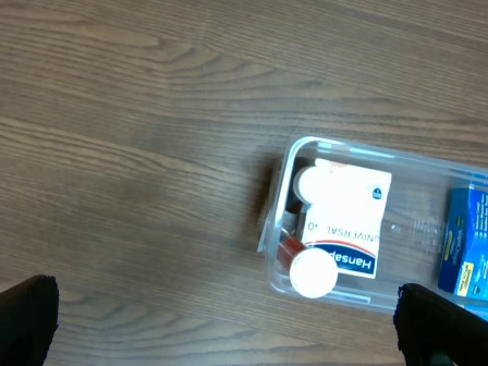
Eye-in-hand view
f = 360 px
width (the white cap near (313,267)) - 3.3 cm
